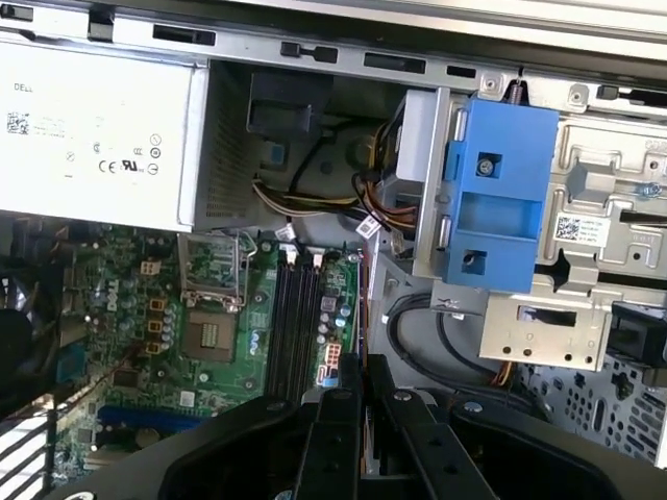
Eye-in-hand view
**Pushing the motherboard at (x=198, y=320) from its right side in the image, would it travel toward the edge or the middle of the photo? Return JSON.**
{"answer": "the edge"}

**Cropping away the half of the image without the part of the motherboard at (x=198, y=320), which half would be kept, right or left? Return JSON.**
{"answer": "left"}

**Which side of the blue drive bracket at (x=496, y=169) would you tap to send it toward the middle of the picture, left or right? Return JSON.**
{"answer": "right"}

